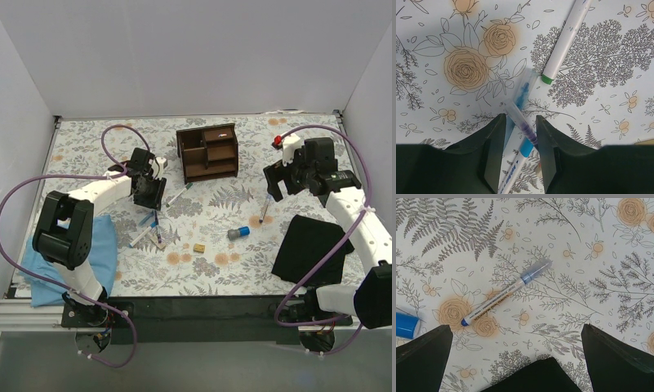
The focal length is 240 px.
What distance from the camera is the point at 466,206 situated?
292 millimetres

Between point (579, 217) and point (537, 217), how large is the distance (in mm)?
54

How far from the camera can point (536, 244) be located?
0.302 metres

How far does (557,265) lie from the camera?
306 mm

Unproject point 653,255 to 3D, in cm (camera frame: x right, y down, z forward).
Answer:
(17.1, -5.2, 31.8)

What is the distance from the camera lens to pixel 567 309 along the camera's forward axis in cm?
31.0

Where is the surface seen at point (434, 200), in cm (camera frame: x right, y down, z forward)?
(-11.2, -11.6, 28.8)

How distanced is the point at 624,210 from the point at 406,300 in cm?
30.2

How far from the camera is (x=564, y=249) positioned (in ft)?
1.004

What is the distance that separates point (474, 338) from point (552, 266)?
0.136m

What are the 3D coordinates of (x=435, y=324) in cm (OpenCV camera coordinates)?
(-11.3, 3.8, 29.4)

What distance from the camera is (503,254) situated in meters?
0.299

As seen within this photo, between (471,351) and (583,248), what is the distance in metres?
0.196

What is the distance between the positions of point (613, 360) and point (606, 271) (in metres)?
0.231

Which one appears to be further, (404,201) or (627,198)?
(627,198)

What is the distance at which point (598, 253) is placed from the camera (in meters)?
0.311

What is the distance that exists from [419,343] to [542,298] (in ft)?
0.699

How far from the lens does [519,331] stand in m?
0.305

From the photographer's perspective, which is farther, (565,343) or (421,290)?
(565,343)

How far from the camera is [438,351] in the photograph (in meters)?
0.123
